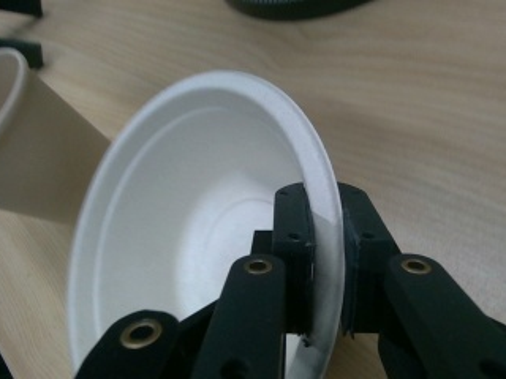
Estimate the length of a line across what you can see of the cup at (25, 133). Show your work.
Actual size: about 6.2 cm
Endpoints: (8, 208), (38, 77)
Size in the image = sqrt((38 - 8)^2 + (208 - 77)^2) = 134 px
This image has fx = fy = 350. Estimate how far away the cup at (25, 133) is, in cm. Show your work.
Depth = focal length * actual size / size in the image = 350 * 6.2 / 134 = 16.2 cm
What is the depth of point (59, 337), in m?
0.184
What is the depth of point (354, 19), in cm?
20.9
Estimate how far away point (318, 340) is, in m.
0.078
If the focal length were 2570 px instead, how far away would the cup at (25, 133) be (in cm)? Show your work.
Depth = focal length * actual size / size in the image = 2570 * 6.2 / 134 = 118.9 cm
